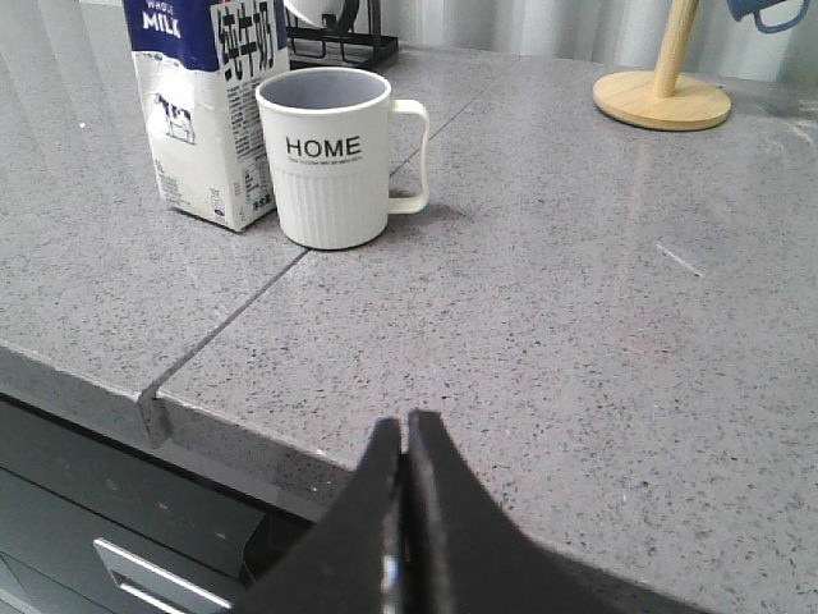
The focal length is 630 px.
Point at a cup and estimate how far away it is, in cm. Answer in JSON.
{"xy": [325, 115], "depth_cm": 35.7}
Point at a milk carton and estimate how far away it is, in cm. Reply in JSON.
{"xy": [202, 51], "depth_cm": 36.0}
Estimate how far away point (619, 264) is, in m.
0.401
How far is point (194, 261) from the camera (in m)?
0.408
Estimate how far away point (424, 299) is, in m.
0.373
